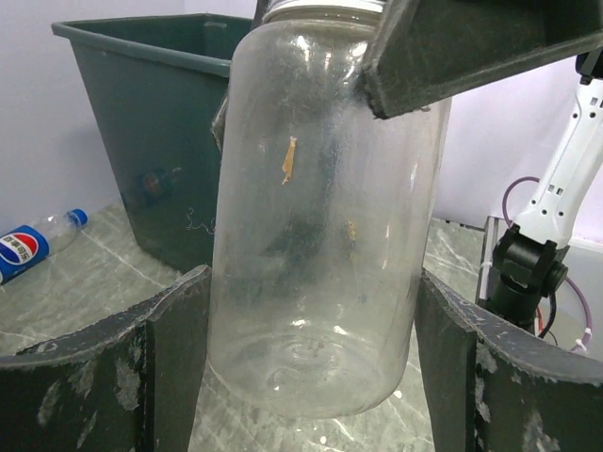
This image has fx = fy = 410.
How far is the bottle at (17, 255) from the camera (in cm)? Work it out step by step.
True size ≈ 5.9 cm
Edge pixels: (6, 234), (25, 270)
Size in the image = √((25 - 6)² + (270 - 234)²) = 41 px
Distance = focal length × true size / size in the image = 410 × 5.9 / 41 = 59.0 cm
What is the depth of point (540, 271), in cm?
50.6
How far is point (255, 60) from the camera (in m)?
0.113
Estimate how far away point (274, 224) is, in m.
0.117
